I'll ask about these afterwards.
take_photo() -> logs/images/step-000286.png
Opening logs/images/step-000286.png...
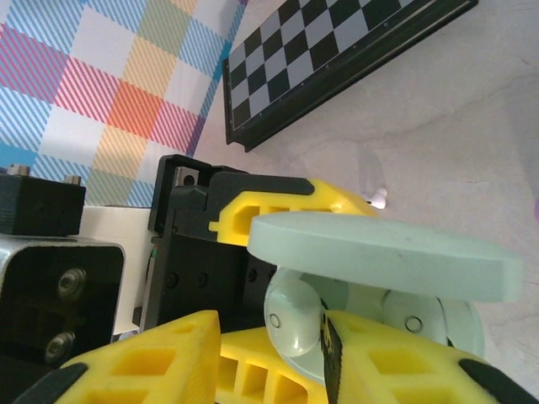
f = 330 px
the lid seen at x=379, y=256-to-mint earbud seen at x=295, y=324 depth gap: 3.3 cm.
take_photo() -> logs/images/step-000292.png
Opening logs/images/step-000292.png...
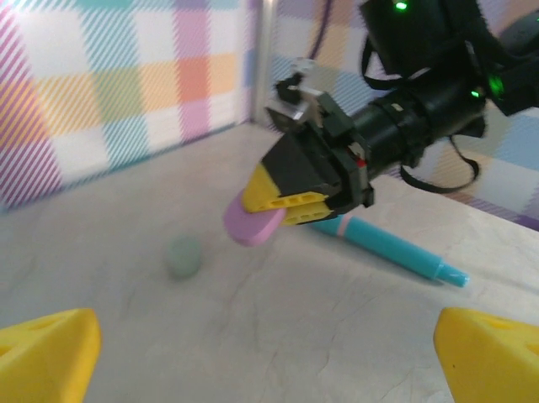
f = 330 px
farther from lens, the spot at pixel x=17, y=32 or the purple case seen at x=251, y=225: The spot at pixel x=17, y=32.
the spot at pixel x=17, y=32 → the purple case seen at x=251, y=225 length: 42.9 cm.
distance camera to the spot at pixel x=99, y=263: 41.3 cm.
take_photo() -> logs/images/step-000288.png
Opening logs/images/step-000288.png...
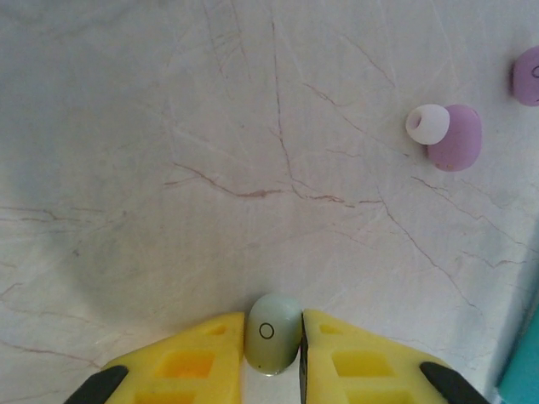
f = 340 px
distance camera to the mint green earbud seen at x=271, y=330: 8.4 cm.
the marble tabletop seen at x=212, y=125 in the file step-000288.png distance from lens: 7.8 cm.
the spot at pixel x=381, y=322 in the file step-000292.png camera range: 37.8 cm.
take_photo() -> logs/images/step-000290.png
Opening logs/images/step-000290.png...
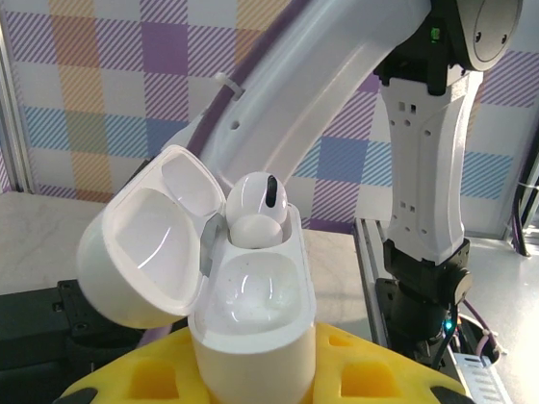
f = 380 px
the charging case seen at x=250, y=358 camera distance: 5.3 cm.
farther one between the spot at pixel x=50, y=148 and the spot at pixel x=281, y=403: The spot at pixel x=50, y=148.
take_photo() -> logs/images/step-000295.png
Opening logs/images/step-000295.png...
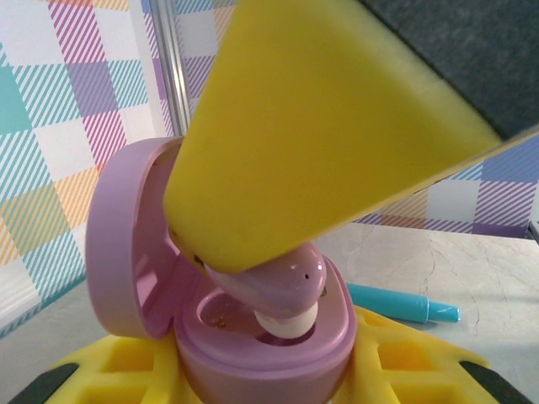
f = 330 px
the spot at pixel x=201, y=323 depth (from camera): 6.5 cm.
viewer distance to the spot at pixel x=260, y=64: 3.5 cm.
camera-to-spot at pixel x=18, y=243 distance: 49.2 cm.
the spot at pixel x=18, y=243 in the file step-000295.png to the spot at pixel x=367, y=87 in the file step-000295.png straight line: 60.0 cm.
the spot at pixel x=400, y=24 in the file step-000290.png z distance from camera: 21.9 cm.
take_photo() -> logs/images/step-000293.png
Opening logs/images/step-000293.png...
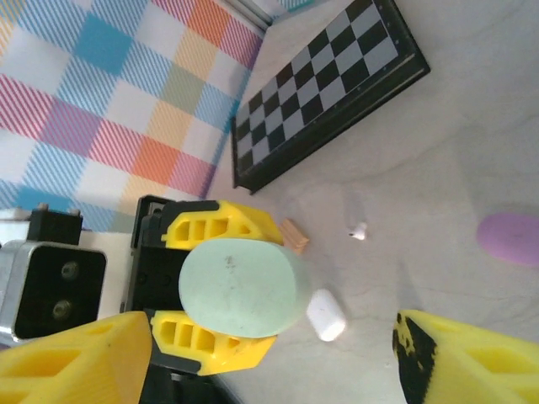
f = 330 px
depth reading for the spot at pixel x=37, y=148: 61.0 cm.
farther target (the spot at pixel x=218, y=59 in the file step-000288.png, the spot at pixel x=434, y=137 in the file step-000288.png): The spot at pixel x=434, y=137 in the file step-000288.png.
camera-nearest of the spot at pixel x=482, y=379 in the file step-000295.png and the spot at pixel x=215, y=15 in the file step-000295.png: The spot at pixel x=482, y=379 in the file step-000295.png.
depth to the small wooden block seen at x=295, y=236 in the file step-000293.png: 49.1 cm.
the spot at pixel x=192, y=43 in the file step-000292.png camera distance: 66.5 cm.
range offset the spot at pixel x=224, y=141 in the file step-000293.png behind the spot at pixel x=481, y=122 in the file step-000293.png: 48.8 cm.
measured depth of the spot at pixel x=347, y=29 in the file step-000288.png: 8.9 cm.
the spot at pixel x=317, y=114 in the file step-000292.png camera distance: 30.4 cm.
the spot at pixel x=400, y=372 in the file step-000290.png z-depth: 6.6 cm.
